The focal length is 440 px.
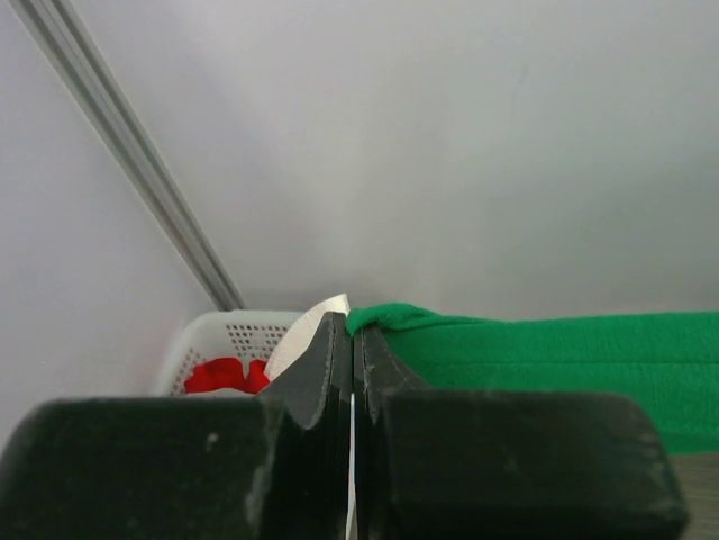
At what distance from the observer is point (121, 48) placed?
396 mm

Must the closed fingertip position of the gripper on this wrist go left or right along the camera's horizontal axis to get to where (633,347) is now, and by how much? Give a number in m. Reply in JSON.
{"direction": "right", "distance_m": 0.099}

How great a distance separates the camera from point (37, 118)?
1.231 ft

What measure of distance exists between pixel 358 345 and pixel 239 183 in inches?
16.90

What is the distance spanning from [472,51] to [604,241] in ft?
0.88

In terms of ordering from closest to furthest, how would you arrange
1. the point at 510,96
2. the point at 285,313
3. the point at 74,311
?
the point at 510,96 → the point at 74,311 → the point at 285,313

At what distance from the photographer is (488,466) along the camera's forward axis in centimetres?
3.1

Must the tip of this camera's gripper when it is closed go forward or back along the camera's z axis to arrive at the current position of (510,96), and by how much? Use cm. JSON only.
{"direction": "forward", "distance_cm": 22.6}

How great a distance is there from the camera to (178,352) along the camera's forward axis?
575 mm

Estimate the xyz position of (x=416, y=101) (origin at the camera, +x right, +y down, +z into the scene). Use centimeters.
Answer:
(5.0, -15.2, 39.4)

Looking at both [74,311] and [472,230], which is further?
[472,230]

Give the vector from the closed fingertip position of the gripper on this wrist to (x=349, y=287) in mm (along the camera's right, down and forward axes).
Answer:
(-12, 3, 483)

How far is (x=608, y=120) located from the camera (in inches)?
14.95

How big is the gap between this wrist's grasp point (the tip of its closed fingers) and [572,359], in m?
0.08

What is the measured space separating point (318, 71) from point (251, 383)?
38.7 centimetres

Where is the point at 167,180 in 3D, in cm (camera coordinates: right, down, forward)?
(-22.3, -10.6, 50.9)

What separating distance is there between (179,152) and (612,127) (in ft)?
1.42

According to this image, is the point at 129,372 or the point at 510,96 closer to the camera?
the point at 510,96

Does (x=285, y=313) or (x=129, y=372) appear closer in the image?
(x=129, y=372)

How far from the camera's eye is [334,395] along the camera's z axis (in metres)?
0.08

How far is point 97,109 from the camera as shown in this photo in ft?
1.37

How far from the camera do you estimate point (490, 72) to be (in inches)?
14.30

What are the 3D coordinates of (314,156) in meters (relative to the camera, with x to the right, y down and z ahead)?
(-0.048, -0.120, 0.459)

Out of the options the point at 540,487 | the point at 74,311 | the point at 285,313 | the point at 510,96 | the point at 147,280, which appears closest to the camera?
the point at 540,487

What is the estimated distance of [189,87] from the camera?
16.38 inches

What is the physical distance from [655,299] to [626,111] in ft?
0.96

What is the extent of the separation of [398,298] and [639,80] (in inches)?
15.18
